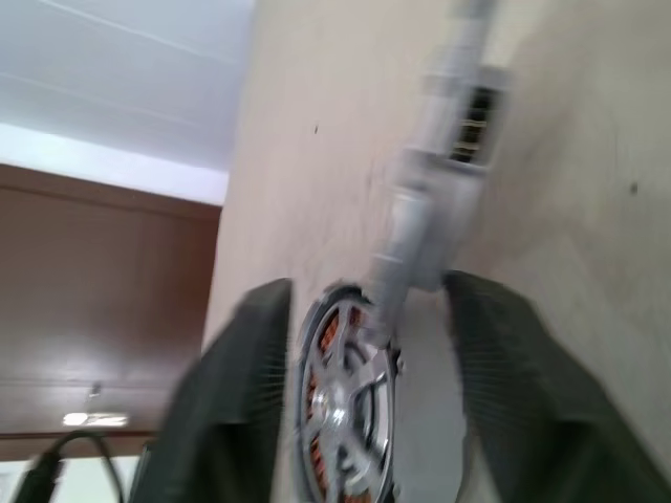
- In this picture, how far from the camera is the spot at 589,293, in metres? Return JSON.
- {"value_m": 0.101}
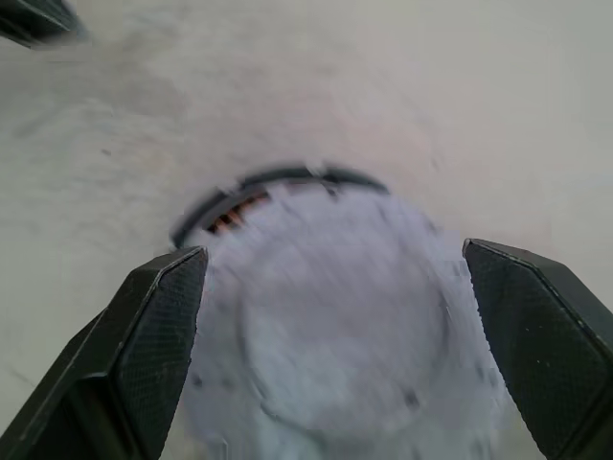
- In this picture, how far from the camera is the spot at 261,396, in metres? Return JSON.
- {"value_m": 0.098}
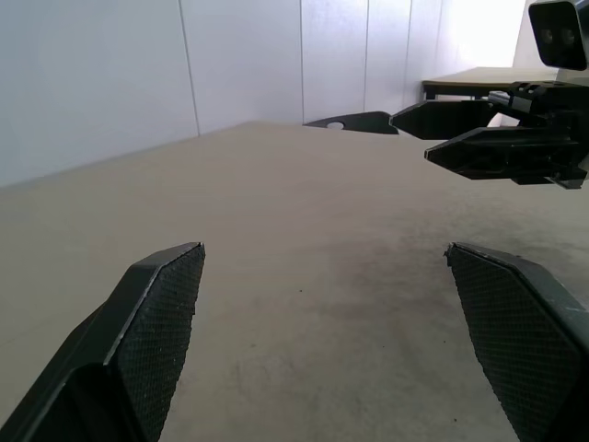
- In this picture, how far from the camera is the spot at 541,284, in metres? Return JSON.
- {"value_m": 0.072}
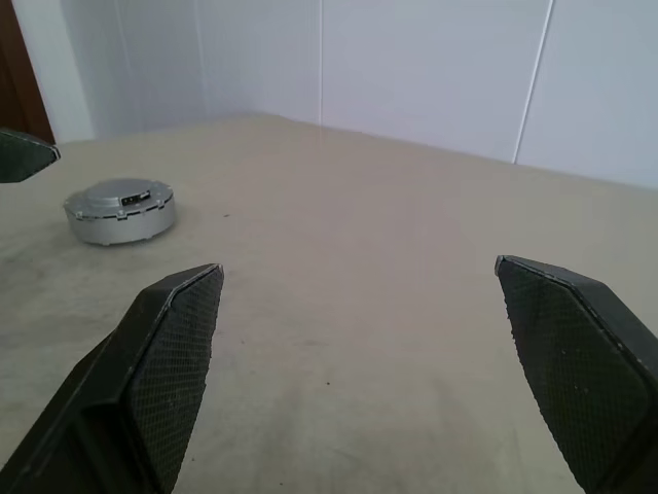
- In this picture, how far from the camera is the spot at 167,345, in metres? Return JSON.
- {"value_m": 0.070}
